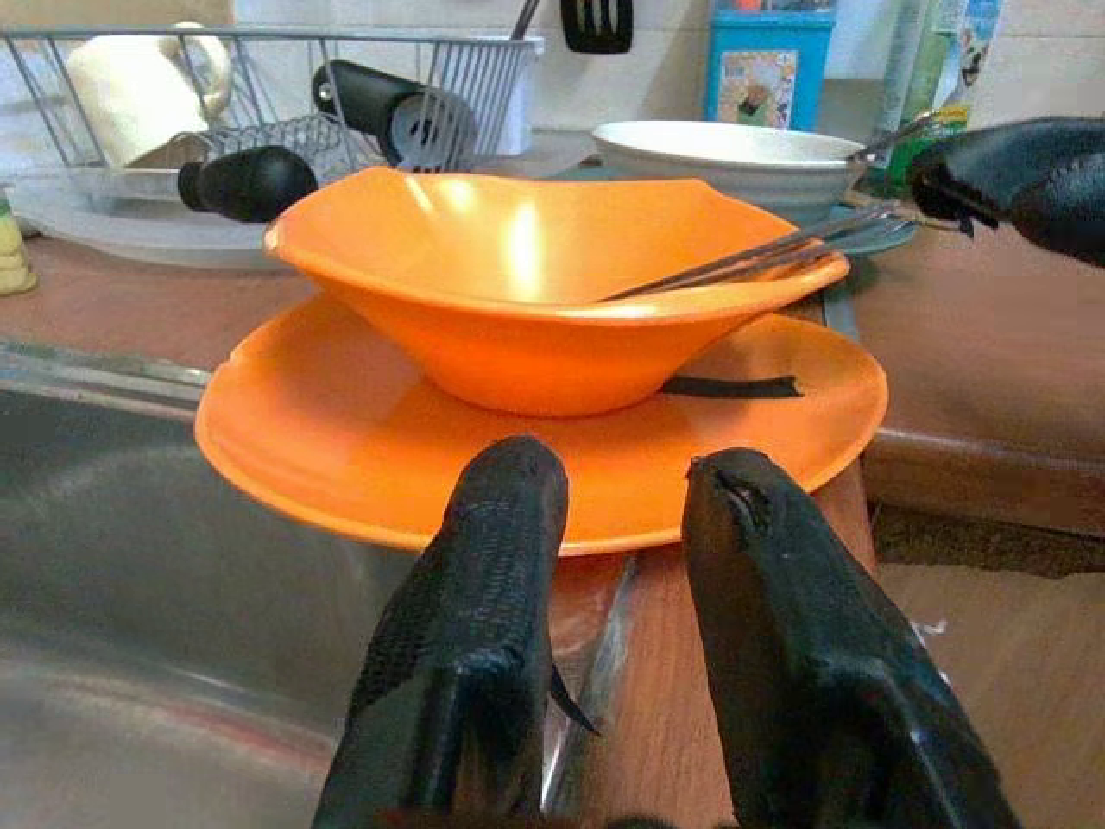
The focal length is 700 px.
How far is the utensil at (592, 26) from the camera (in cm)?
72.0
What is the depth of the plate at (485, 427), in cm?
19.9
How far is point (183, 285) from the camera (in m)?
0.38
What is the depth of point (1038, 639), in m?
0.32
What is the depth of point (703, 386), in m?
0.26
